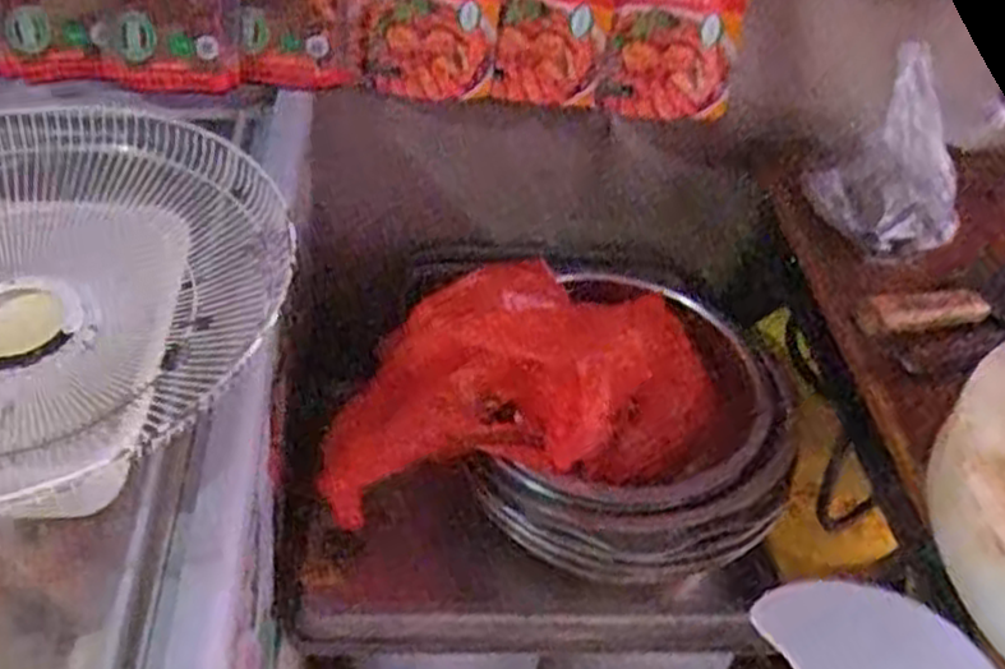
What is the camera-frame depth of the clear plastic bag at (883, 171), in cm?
101.8
